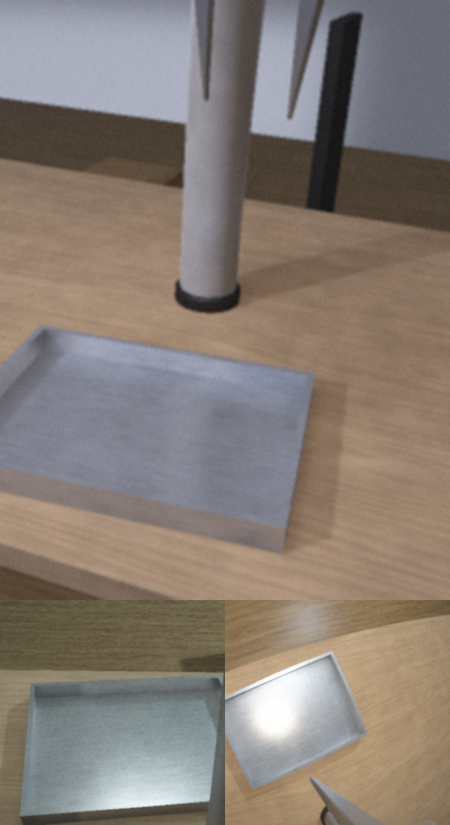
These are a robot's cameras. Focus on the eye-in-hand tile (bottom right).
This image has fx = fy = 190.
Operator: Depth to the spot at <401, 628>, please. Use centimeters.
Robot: Roughly 59.7 centimeters.
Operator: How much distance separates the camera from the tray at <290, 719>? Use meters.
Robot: Roughly 0.453 meters.
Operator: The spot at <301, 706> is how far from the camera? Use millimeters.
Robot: Roughly 463 millimeters.
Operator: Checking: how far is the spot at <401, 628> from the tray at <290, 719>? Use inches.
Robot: Roughly 18.6 inches.
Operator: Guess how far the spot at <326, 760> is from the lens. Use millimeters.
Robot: Roughly 489 millimeters.
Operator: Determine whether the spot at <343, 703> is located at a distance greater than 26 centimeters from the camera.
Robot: Yes.
